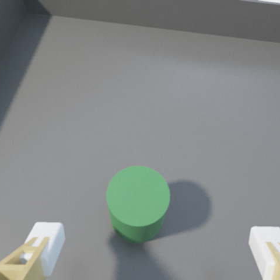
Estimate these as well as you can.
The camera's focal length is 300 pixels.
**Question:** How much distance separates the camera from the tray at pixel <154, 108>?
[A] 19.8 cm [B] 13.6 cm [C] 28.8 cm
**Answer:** [A]

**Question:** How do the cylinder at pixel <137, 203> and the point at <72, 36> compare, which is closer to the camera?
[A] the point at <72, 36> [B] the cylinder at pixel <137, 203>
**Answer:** [B]

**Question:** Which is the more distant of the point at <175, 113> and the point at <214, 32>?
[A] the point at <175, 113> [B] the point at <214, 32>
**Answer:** [B]

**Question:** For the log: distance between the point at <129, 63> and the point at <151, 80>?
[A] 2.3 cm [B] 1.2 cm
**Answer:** [A]

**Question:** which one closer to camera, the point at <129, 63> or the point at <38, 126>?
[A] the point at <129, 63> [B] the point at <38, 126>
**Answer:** [B]

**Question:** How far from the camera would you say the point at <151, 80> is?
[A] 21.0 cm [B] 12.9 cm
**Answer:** [A]

